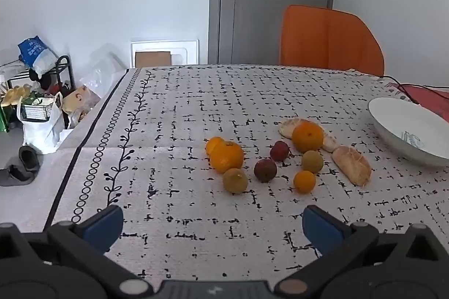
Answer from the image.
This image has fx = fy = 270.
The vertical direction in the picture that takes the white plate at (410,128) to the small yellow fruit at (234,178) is down.
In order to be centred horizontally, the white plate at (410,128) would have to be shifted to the left.
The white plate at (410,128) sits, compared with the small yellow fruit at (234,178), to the right in the photo.
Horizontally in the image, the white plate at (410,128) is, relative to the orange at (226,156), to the right.
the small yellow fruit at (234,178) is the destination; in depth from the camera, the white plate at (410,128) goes closer
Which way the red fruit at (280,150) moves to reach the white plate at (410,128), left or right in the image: right.
